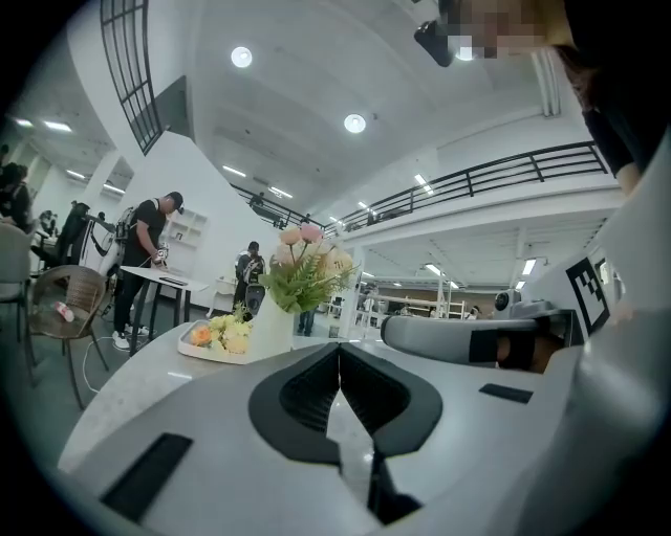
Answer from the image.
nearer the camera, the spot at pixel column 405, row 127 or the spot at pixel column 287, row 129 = spot at pixel column 405, row 127
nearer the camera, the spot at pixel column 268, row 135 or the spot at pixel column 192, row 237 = spot at pixel column 192, row 237
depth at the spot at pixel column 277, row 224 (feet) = 17.0
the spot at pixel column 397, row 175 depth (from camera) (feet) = 16.4
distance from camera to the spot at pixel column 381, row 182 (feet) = 18.2
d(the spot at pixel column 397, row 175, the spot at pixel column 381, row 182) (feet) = 2.4
